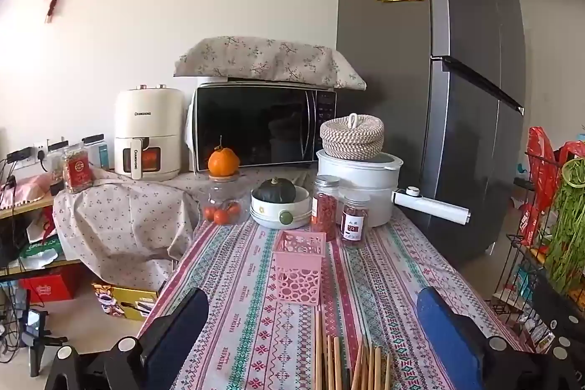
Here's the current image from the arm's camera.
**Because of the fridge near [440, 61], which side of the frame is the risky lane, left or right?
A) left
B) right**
B

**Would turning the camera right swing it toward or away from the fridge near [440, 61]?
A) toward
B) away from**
A

